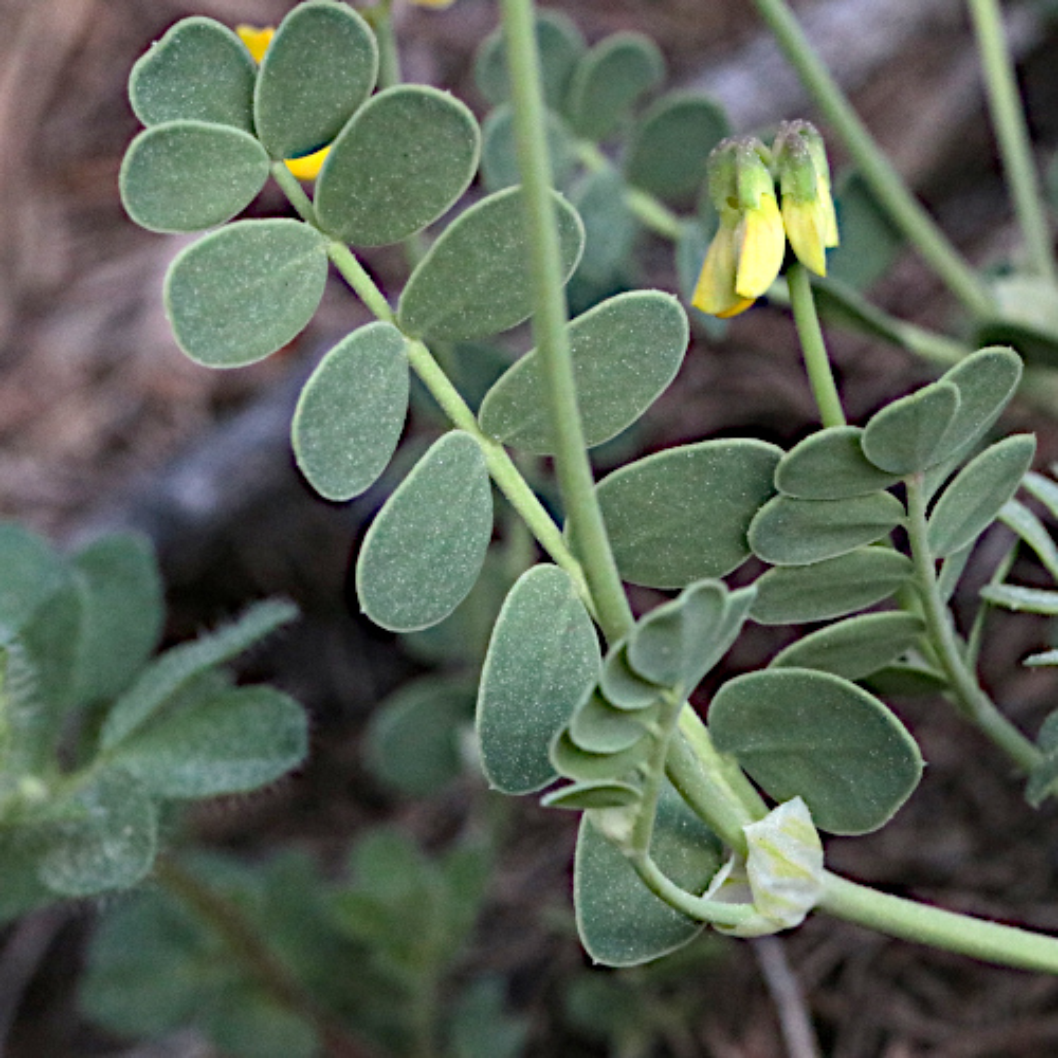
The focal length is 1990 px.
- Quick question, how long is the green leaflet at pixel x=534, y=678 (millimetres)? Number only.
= 11
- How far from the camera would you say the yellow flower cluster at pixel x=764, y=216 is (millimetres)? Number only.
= 99
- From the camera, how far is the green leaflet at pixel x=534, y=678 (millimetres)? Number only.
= 94
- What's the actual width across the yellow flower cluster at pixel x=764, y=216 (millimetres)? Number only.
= 7
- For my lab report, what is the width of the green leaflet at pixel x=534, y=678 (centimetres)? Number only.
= 0.5
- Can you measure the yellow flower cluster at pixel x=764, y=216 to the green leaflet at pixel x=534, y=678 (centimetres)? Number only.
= 2.6
